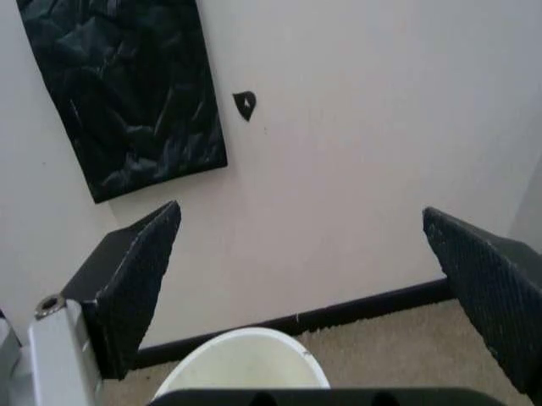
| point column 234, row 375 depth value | 0.44 m |
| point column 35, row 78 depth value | 0.55 m |
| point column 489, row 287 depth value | 0.08 m |
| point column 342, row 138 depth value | 0.59 m |
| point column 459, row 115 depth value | 0.58 m |
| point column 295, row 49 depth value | 0.54 m |
